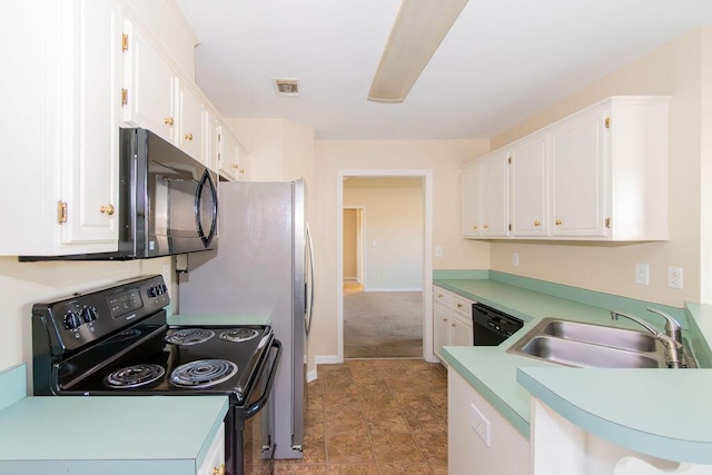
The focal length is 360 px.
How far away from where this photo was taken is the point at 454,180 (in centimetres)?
394

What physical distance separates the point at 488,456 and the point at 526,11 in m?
1.89

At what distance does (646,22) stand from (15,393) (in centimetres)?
295

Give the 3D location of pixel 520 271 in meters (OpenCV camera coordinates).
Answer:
(1.53, 0.32, 3.33)

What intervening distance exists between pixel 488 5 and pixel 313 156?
7.40 ft

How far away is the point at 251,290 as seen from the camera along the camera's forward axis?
2152mm

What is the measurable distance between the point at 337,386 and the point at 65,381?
2.41 meters

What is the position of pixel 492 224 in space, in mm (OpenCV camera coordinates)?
(1244, -122, 3254)

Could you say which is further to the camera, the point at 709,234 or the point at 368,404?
the point at 368,404

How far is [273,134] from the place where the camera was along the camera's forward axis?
324 cm

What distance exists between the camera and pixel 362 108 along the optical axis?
2945 millimetres

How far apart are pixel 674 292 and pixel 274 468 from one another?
2387 mm

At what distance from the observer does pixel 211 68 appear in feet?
7.39

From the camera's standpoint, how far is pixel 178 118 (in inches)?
60.2

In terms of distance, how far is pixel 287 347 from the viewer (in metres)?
2.16

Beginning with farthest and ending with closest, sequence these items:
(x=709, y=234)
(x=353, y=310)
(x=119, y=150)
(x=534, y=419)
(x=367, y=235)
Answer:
(x=367, y=235) → (x=353, y=310) → (x=709, y=234) → (x=119, y=150) → (x=534, y=419)

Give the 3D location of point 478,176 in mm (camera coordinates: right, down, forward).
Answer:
(1196, -595, 3469)

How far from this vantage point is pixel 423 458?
219 centimetres

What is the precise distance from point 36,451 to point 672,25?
2.93m

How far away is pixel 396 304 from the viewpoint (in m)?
7.10

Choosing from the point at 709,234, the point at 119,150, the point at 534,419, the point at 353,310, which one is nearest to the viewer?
the point at 534,419

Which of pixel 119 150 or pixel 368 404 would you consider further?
pixel 368 404

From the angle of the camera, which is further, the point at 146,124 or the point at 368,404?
the point at 368,404
